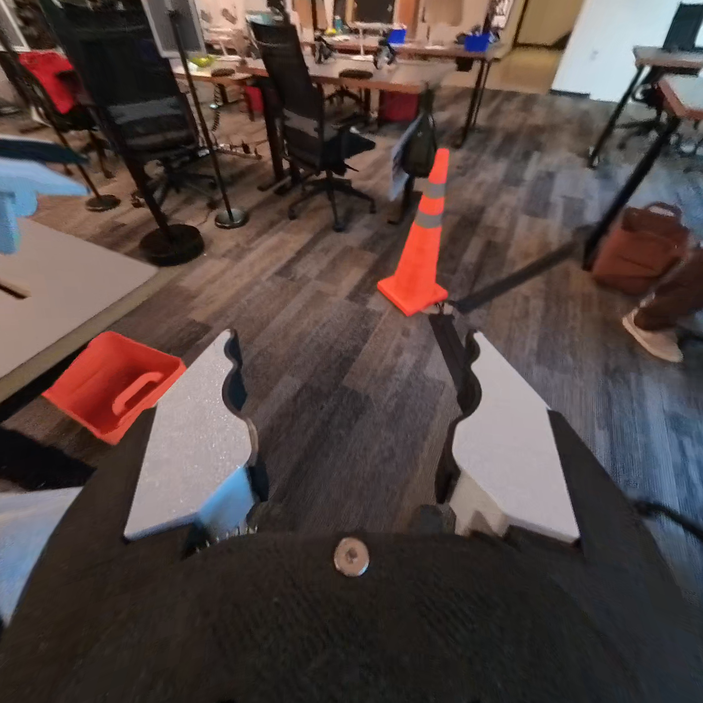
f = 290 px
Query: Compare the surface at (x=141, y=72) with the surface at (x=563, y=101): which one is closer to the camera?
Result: surface at (x=141, y=72)
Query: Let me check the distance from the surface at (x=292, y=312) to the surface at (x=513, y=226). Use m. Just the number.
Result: 1.77
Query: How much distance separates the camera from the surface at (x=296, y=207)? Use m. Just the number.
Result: 2.37
